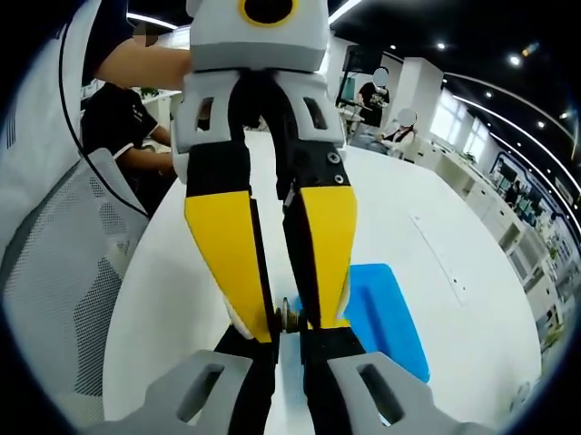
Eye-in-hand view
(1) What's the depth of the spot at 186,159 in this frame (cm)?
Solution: The spot at 186,159 sits about 6.0 cm away.
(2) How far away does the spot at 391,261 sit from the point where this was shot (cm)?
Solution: It's roughly 30.6 cm from the lens.
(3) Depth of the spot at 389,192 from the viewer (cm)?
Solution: Maybe 51.3 cm.
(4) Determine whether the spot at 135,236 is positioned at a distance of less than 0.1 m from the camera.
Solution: no
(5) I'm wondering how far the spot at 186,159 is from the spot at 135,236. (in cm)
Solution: 30.7 cm or so.
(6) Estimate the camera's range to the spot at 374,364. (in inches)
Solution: Roughly 2.0 in from the viewpoint.
